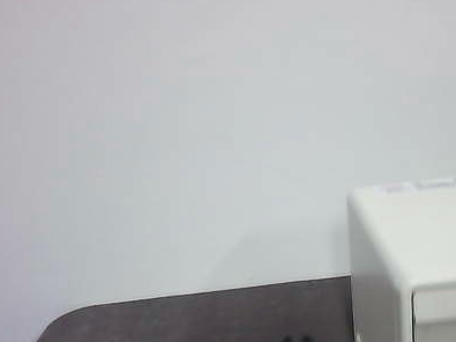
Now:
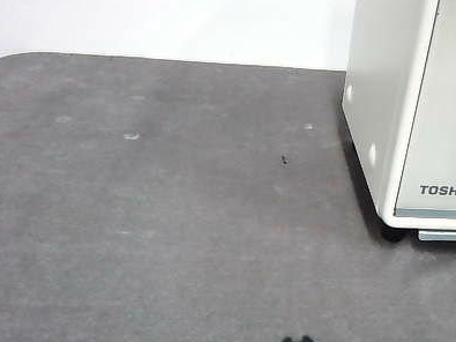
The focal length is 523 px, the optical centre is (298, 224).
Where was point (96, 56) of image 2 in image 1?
[134, 301]
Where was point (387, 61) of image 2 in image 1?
out of view
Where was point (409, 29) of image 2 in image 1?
out of view
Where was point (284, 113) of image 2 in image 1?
out of view
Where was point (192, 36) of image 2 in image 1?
[215, 271]
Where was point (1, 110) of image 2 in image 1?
out of view
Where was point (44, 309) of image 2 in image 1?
out of view
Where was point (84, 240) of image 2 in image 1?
out of view
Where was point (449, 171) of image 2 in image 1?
out of view
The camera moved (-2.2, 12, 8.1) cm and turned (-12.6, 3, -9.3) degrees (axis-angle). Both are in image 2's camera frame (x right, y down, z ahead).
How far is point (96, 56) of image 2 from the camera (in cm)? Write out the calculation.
In image 1: (134, 301)
Lens distortion: small
With the camera's turn undone = (134, 301) rotated by (12.6, -3, 9.3) degrees = (103, 156)
Disparity in y = 156 - 56 = 100 px
Pixels from centre = 156 - 224 = -68 px
Depth = (focal length * move down - pixels from centre * move ahead) / disparity = (523 * 12 - (-68) * 8.1) / 100 = (6276 - (-550.8)) / 100 = 6826.8 / 100 = 68.3 cm
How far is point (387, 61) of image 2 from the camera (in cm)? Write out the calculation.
In image 1: out of view, so can't triangulate
Estimated depth ~ 34.2 cm
